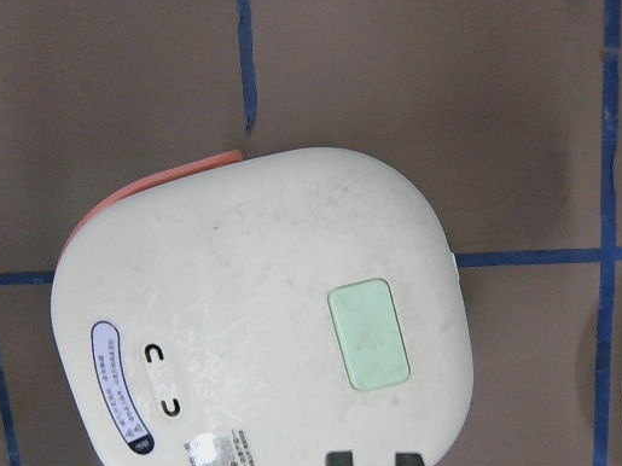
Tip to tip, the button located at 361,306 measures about 0.045 m.
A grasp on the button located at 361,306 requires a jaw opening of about 0.025 m.
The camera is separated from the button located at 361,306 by 0.227 m.
